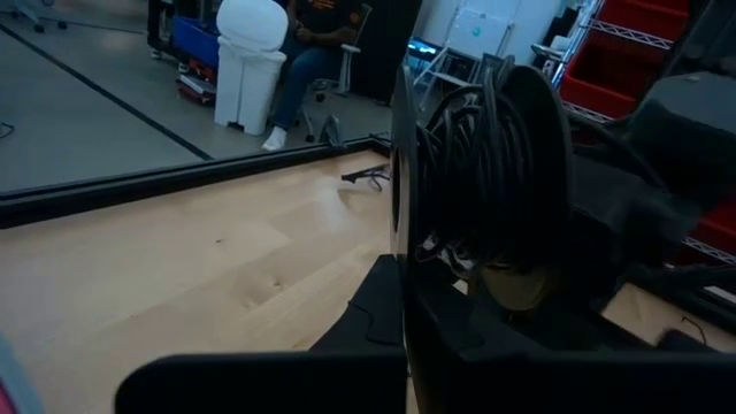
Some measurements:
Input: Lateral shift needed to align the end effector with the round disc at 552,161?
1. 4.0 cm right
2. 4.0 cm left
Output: 1
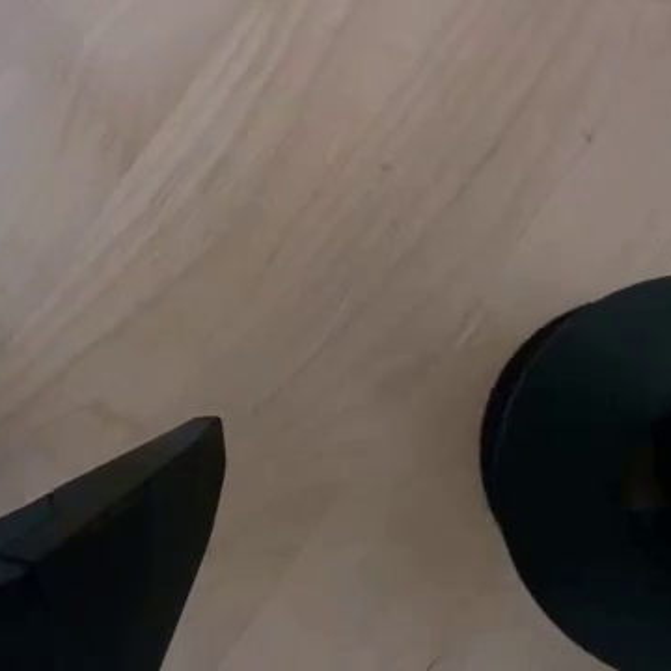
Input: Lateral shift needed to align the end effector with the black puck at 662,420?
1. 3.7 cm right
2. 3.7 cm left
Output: 1
